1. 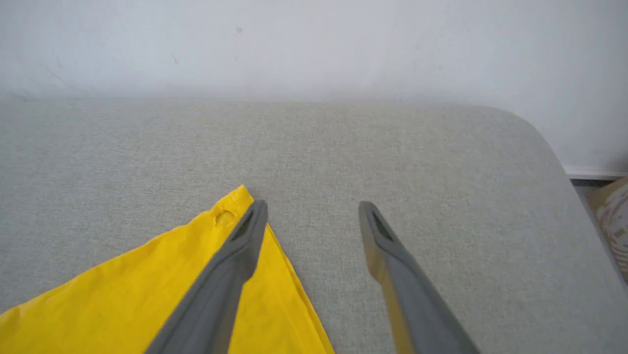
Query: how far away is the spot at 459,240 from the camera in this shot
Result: The camera is separated from the spot at 459,240 by 23.0 cm.
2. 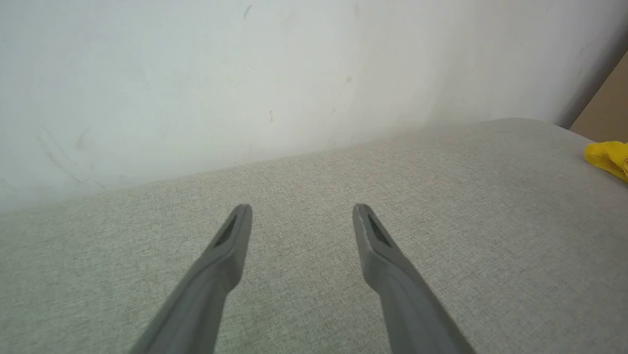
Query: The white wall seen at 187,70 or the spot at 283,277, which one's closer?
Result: From the camera's viewpoint, the closer of the spot at 283,277 and the white wall seen at 187,70 is the spot at 283,277.
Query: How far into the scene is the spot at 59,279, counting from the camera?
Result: The camera sees the spot at 59,279 at a depth of 15.6 cm.
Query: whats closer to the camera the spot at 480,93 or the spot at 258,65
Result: When the spot at 480,93 and the spot at 258,65 are compared by distance to the camera, the closer is the spot at 258,65.
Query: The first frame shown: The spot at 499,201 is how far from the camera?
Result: The camera is separated from the spot at 499,201 by 25.6 cm.
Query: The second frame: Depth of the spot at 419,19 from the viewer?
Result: The camera sees the spot at 419,19 at a depth of 38.3 cm.
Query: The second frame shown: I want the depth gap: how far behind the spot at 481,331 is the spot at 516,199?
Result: Relative to the spot at 481,331, the spot at 516,199 is further back by 9.1 cm.
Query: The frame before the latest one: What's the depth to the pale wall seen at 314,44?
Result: The image puts the pale wall seen at 314,44 at a depth of 36.3 cm.
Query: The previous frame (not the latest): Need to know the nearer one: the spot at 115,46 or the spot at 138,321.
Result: Out of the spot at 115,46 and the spot at 138,321, closest to the camera is the spot at 138,321.
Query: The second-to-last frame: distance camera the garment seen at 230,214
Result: As far as I can tell, the garment seen at 230,214 is 23.3 cm from the camera.
